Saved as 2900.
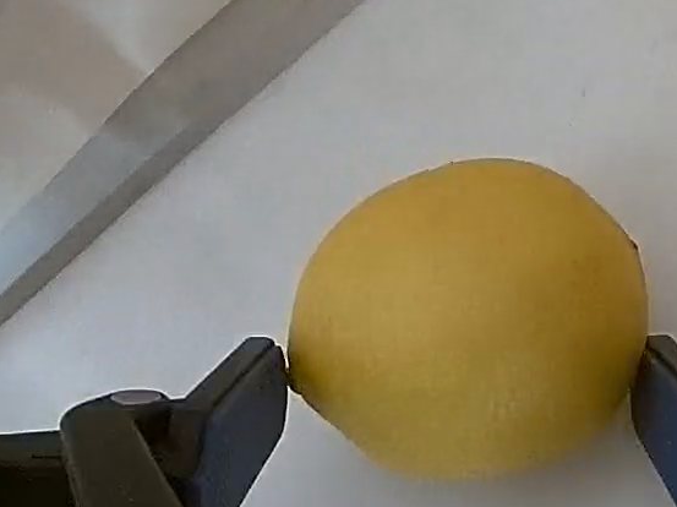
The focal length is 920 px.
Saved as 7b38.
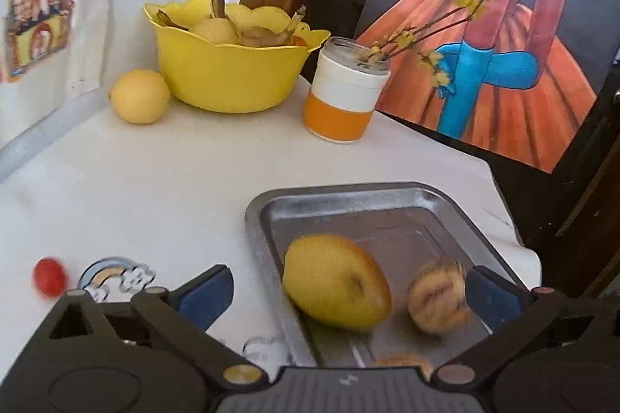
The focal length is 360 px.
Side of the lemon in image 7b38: left.
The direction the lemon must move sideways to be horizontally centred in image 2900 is left.
